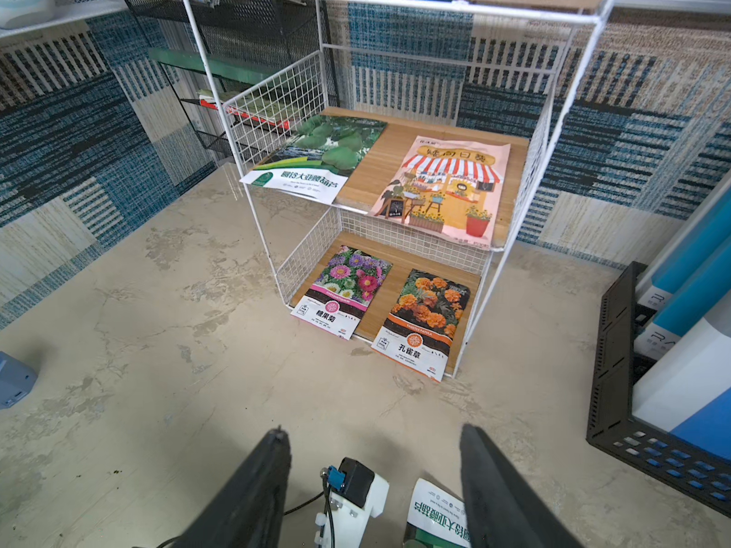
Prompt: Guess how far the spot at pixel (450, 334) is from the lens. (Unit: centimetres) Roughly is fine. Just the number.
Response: 49

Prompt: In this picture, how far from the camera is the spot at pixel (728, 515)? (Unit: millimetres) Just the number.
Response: 344

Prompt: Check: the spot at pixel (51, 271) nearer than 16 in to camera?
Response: no

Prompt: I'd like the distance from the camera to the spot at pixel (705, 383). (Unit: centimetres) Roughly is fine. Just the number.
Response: 29

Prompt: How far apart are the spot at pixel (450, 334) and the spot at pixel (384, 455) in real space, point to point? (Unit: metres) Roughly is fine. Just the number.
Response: 0.19

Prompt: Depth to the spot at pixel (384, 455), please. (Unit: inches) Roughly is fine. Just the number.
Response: 16

